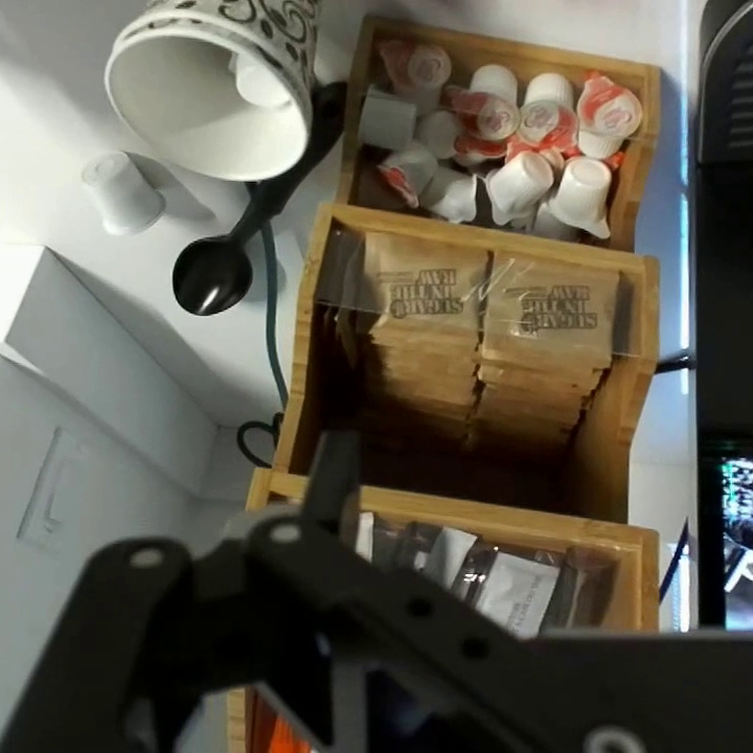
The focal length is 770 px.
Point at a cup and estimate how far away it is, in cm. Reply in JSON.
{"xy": [234, 139], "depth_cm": 38.4}
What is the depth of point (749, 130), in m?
0.415
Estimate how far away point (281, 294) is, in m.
0.720
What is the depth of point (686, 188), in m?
0.491
